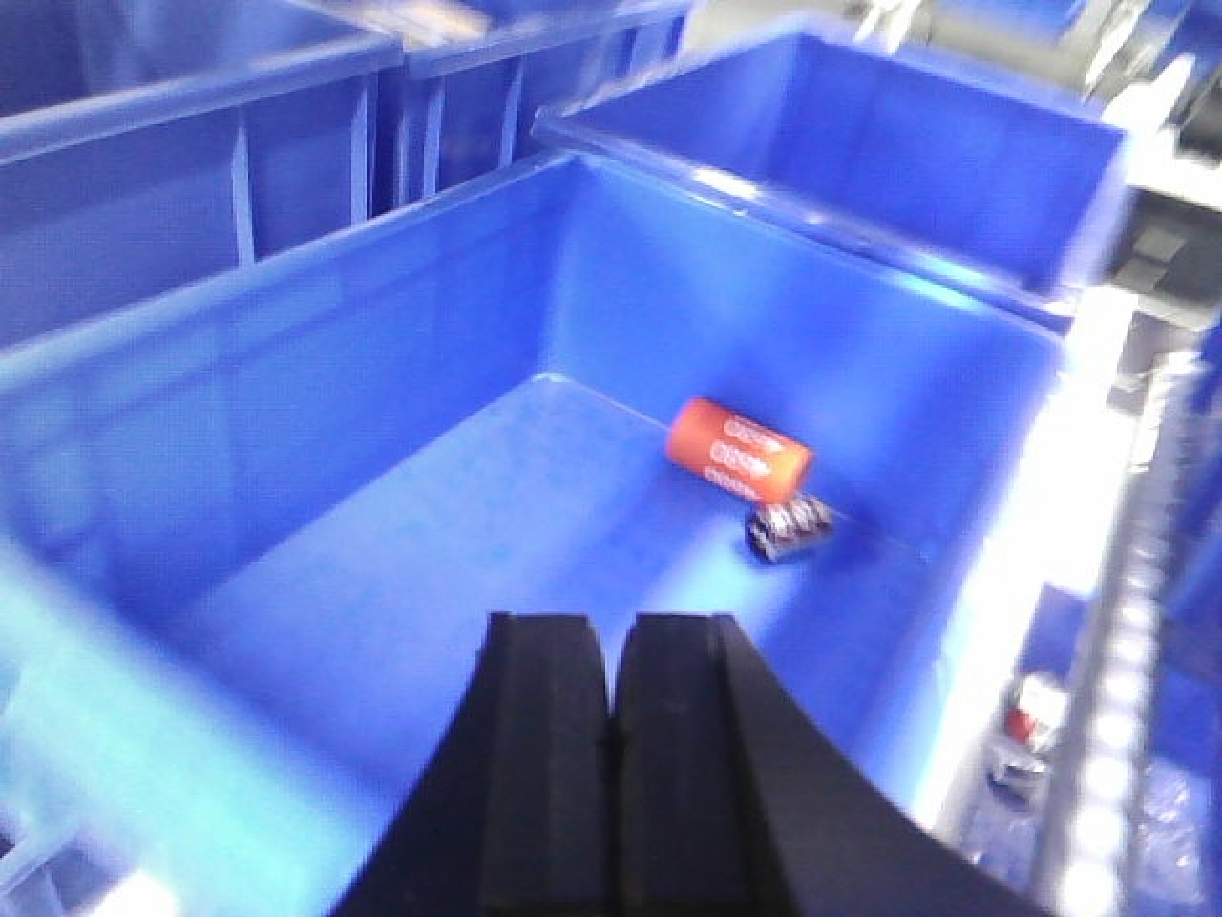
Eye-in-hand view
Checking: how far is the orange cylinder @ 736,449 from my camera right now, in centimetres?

57.6 centimetres

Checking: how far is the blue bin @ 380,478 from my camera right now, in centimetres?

54.5 centimetres

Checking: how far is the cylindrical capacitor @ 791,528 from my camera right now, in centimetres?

54.8 centimetres

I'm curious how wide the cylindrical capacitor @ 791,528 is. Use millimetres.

28 millimetres

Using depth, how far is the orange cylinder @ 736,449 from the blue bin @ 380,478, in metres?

0.204 metres

